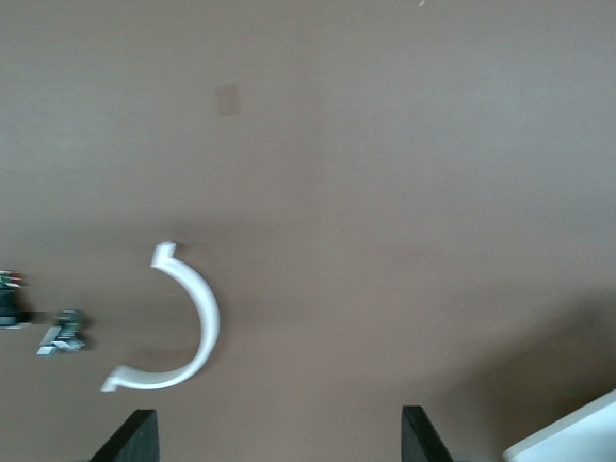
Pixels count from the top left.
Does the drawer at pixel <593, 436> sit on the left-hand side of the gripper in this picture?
no
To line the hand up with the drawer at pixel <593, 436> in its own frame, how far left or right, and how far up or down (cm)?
25.5 right, then 10.5 down
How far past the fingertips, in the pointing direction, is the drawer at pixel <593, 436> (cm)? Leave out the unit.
17.9
